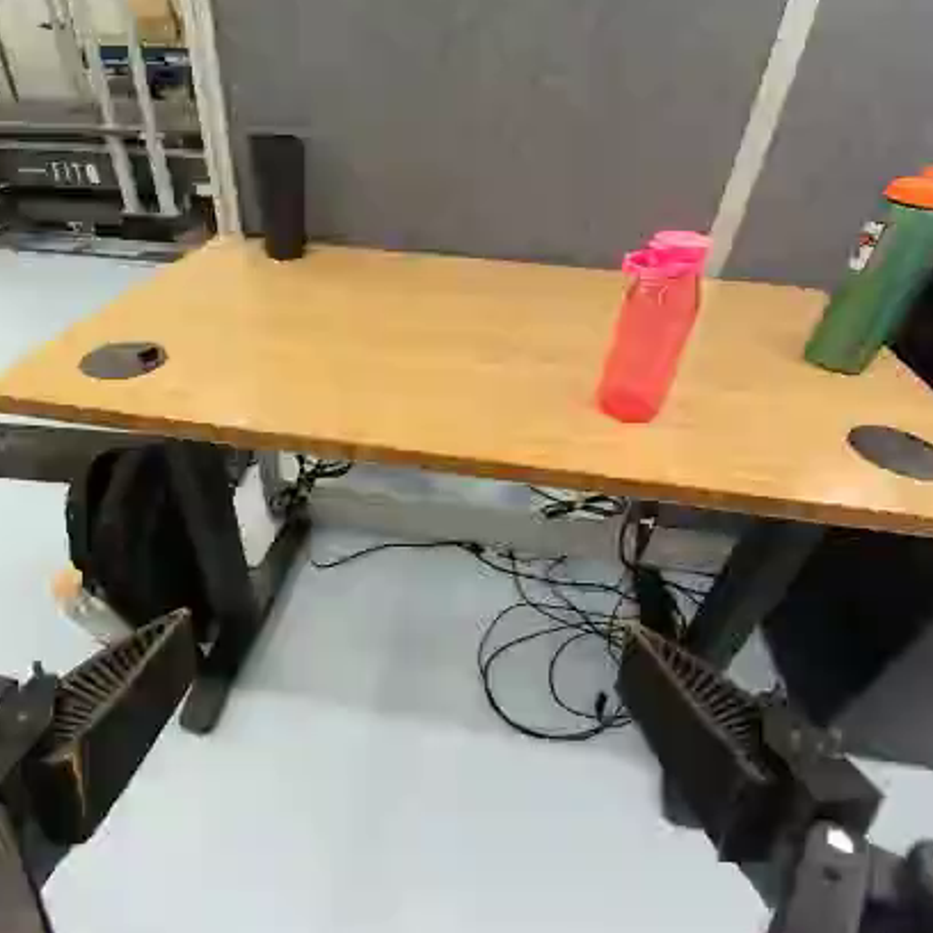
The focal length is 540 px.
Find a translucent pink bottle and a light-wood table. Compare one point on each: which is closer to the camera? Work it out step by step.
Translucent pink bottle: pixel (655, 330), depth ≈ 49.5 cm
Light-wood table: pixel (385, 351), depth ≈ 66.1 cm
Compare the depths: 49.5 < 66.1
Answer: translucent pink bottle
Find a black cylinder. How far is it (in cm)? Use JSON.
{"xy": [277, 195], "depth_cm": 82.6}
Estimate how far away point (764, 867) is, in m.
0.111
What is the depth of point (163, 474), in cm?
95.9
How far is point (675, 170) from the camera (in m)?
0.857
